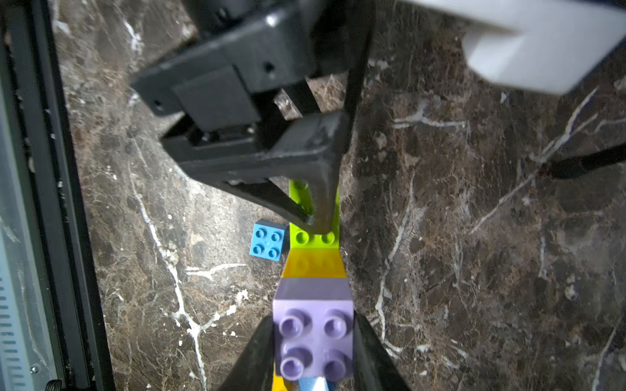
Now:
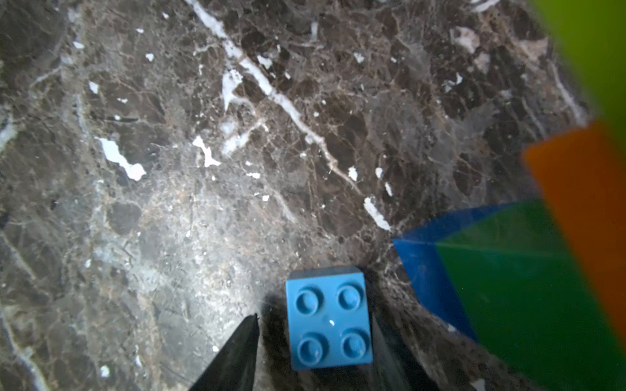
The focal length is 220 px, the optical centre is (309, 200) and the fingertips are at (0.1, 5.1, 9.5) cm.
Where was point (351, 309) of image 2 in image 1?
[275, 241]
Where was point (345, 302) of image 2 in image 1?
[273, 238]
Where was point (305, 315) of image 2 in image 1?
[258, 238]
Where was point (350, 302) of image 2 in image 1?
[275, 239]
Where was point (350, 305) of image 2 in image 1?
[275, 240]
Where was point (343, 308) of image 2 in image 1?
[272, 240]
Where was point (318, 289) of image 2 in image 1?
[265, 230]
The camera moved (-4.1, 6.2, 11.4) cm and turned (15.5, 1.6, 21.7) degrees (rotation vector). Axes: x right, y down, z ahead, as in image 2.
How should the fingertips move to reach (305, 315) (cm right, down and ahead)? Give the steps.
In image 1: (258, 238)
Lens distortion: small, but non-square pixels can throw off triangulation
Depth by eye ~ 8.3 cm
Right of the camera ~ -0.1 cm
Down from the camera ~ 4.0 cm
Offset = (right, down, depth) - fingertips = (-0.1, 4.0, 8.3) - (0.1, 5.1, 9.5) = (-0.2, -1.1, -1.2) cm
Is that point where the fingertips would close? maybe
